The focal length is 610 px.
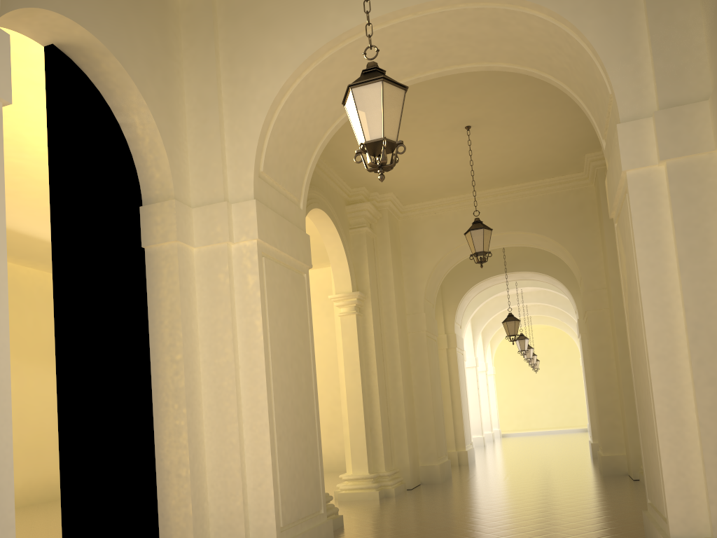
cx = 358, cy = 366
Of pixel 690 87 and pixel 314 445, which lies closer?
pixel 690 87

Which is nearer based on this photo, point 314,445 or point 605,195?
point 314,445

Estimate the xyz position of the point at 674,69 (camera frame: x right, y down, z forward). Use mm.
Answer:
(2673, -2517, 5184)

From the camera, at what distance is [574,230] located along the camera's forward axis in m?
13.6

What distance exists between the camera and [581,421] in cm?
3831

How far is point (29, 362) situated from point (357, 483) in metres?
10.7

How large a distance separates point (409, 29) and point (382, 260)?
7.55 m

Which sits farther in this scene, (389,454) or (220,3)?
(389,454)

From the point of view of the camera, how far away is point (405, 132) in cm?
1084

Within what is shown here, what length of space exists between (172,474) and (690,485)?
473 cm

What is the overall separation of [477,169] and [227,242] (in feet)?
26.1

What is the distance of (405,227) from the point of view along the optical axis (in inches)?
583

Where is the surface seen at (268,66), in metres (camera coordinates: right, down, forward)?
(-0.96, -3.20, 6.53)

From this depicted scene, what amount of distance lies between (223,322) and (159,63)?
274 centimetres

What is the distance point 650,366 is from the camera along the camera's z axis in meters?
5.20

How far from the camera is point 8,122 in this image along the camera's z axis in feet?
31.7

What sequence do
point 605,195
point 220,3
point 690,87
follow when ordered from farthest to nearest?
1. point 605,195
2. point 220,3
3. point 690,87

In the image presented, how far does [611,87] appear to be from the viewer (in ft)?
18.0

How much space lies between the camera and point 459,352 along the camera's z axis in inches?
768

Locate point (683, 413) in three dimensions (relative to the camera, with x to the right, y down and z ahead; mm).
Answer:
(2706, 389, 5103)

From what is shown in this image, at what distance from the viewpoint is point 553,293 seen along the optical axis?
2669 centimetres

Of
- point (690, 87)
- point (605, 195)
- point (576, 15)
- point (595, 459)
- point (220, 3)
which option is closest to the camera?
point (690, 87)

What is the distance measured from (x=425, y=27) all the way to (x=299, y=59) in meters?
1.36
